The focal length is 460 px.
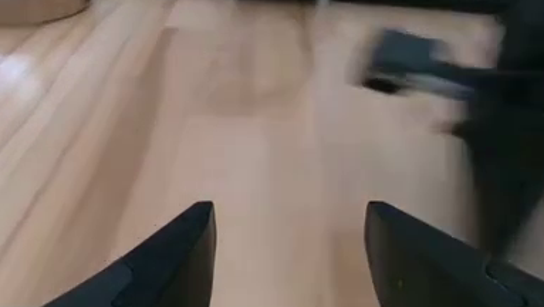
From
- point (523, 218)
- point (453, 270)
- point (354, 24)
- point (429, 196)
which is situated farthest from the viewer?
point (354, 24)

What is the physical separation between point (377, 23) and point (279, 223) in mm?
326

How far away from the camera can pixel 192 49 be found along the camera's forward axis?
0.41 m

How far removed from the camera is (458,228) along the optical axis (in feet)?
0.85

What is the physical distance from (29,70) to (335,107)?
0.795 feet

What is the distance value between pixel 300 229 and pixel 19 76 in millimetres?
253

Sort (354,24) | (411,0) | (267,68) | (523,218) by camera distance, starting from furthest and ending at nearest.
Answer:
(411,0) → (354,24) → (267,68) → (523,218)

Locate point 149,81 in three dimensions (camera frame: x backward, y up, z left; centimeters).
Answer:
(-35.6, 5.6, 9.6)

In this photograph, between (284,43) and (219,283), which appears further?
(284,43)

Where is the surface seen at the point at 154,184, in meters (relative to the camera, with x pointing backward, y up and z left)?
(-0.263, -0.018, 0.068)

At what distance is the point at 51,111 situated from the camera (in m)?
0.31

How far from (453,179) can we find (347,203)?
3.01 inches

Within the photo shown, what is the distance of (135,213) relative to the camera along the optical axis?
24.3 cm

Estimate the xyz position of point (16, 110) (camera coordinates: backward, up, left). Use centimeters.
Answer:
(-30.9, 3.0, 17.7)

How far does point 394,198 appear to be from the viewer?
27.3 centimetres

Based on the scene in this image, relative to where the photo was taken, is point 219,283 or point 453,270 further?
point 219,283

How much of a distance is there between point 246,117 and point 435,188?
0.438 ft

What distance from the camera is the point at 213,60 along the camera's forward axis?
1.298 feet

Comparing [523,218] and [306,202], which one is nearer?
[523,218]

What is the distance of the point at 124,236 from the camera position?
0.23 metres

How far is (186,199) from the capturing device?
255 millimetres

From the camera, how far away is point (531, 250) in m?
0.25

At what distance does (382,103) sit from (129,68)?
20.5 centimetres
